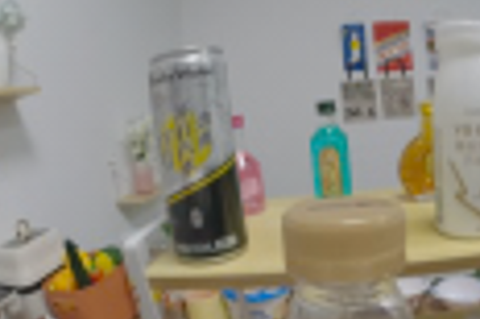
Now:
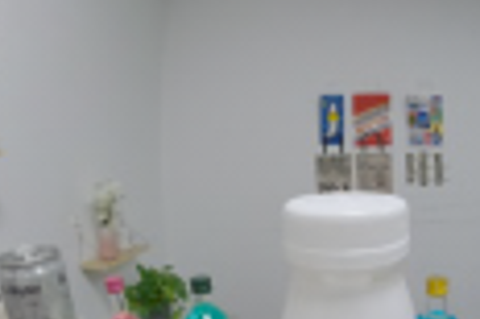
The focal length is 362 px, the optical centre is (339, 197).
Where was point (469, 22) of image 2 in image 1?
out of view
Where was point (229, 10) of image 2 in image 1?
out of view
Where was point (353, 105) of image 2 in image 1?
[374, 33]
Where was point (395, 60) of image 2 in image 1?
out of view
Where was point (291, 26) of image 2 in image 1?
out of view
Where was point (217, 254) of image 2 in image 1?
hidden
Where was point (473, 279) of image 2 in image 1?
out of view
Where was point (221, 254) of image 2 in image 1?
hidden
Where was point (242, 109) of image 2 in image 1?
[264, 43]
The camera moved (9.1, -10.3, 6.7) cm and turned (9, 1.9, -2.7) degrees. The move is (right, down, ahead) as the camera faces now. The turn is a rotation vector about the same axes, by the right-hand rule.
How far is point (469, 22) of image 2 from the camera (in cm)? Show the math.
In image 1: out of view, so can't triangulate
Depth ~ 192.9 cm
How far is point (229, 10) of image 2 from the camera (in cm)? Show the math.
In image 1: out of view, so can't triangulate
Depth ~ 190.3 cm
